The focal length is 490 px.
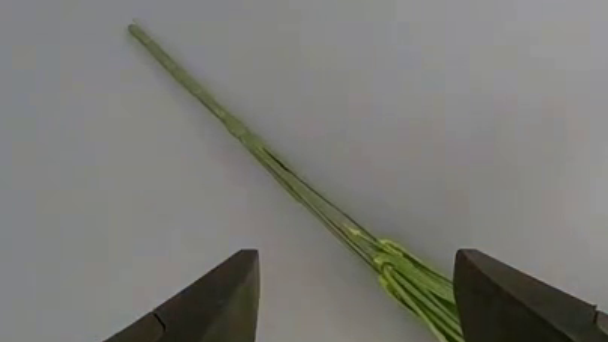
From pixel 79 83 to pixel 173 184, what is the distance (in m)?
0.07

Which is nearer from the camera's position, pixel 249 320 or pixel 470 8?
pixel 249 320

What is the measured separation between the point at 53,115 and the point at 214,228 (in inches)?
4.00

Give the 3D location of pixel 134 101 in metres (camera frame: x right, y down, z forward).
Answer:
(-0.084, -0.034, 0.248)

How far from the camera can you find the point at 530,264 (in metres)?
0.22

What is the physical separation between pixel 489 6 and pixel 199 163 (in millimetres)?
157

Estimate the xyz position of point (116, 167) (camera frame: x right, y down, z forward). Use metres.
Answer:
(-0.093, -0.001, 0.247)

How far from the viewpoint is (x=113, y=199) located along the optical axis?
0.806 ft

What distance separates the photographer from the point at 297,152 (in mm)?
235

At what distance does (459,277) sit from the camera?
0.10 m

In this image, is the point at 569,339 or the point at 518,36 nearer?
the point at 569,339

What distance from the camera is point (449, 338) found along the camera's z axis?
208mm

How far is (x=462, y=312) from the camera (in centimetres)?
10.2

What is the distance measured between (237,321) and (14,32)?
0.800 ft

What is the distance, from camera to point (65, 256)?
247 millimetres

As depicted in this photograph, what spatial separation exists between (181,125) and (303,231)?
0.08 metres

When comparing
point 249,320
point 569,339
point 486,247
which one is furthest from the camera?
point 486,247

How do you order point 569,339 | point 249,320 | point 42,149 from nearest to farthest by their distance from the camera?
point 569,339, point 249,320, point 42,149

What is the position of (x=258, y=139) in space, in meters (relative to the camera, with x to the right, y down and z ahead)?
(-0.022, -0.015, 0.237)

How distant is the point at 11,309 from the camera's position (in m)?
0.25

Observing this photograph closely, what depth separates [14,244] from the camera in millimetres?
251

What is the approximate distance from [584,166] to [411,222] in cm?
8.3
